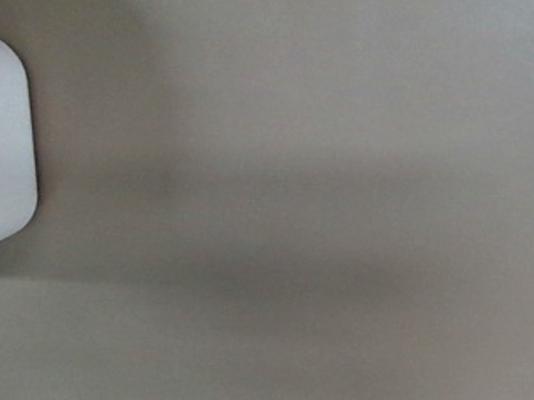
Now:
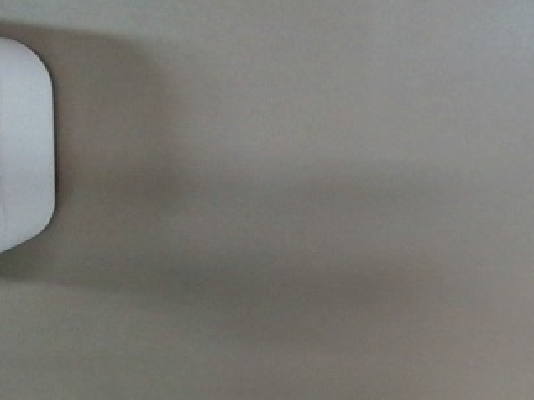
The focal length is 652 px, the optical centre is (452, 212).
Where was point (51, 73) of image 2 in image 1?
[25, 63]
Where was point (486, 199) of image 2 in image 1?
[476, 184]
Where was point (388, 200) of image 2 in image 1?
[377, 188]
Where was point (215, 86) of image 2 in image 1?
[197, 75]
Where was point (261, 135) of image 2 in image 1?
[245, 124]
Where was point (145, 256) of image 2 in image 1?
[132, 250]
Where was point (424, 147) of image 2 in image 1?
[411, 132]
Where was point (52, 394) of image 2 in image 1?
[44, 391]
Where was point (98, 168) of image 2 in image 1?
[81, 163]
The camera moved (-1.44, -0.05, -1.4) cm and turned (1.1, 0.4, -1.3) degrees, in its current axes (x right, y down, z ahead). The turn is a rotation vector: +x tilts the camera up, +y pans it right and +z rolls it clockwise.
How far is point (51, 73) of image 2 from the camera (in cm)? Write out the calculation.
Match in image 1: (25, 63)
Lens distortion: too large to triangulate
Depth by eye ~ 62.6 cm
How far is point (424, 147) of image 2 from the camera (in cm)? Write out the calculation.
Match in image 1: (411, 132)
Lens distortion: small
With the camera's turn undone = (411, 132) rotated by (-1.1, -0.4, 1.3) degrees = (408, 144)
Disparity in x = 408 - 424 = -16 px
Pixels from centre = 408 - 452 = -44 px
Depth = (focal length * move right - pixels from centre * move ahead) / disparity = (652 * (-1.44) - (-44) * (-1.4)) / (-16) = (-938.88 - 61.6) / (-16) = -1000.48 / (-16) = 62.5 cm
